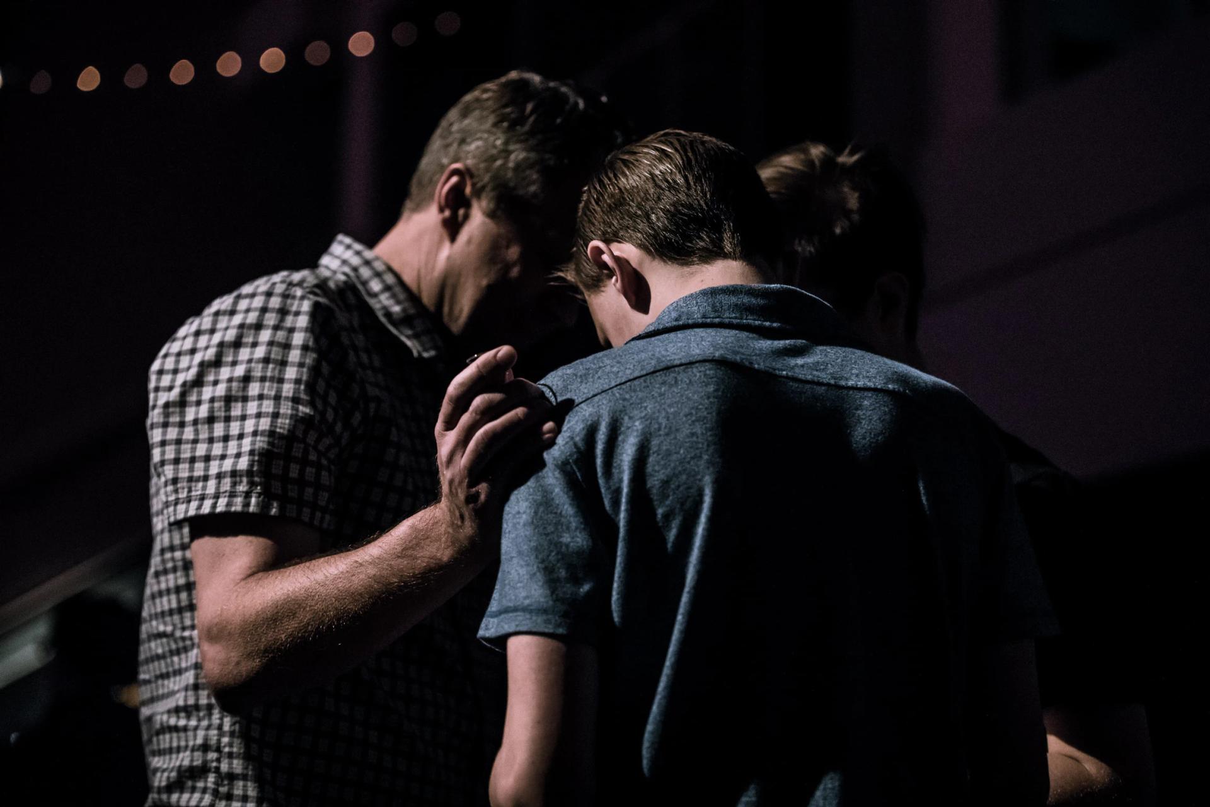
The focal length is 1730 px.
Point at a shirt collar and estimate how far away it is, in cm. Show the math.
Location: (755, 313)
Edges: (663, 310), (842, 317)
Size in the image = √((842 - 663)² + (317 - 310)²) = 179 px
Real size ≈ 16.0 cm
Depth = focal length · real size / size in the image = 1730 · 16.0 / 179 = 154.6 cm
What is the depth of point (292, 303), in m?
2.01
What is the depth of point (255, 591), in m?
1.81
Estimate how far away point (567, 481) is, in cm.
147.0
